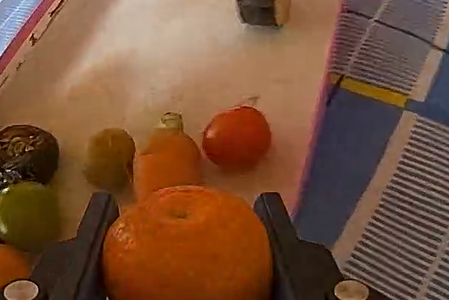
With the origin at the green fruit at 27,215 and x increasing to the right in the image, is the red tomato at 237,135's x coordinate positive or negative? positive
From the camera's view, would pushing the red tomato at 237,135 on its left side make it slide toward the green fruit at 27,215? no
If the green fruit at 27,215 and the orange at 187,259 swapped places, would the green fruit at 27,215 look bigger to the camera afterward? yes
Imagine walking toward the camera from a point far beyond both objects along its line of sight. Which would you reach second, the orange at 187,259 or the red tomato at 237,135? the orange
